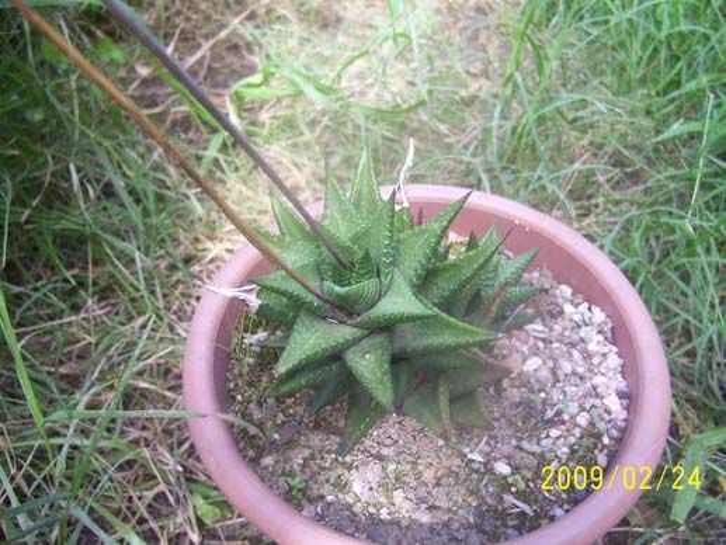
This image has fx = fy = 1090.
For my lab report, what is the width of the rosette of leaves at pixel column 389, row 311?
~0.100m
